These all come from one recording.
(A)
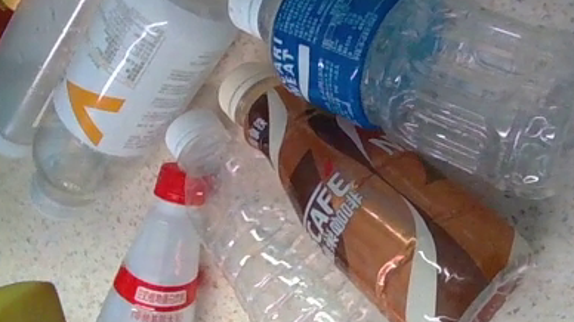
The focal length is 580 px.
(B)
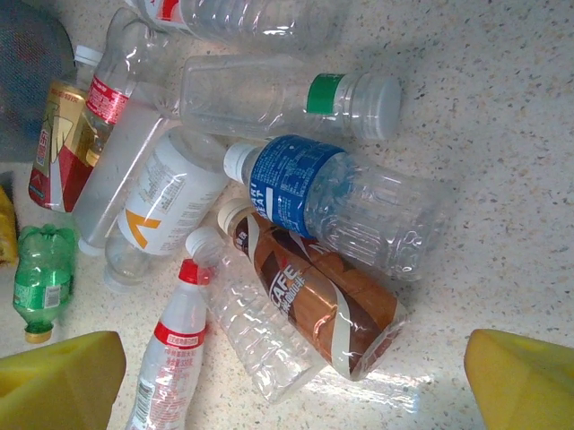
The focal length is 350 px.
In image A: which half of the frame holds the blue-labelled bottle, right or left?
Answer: right
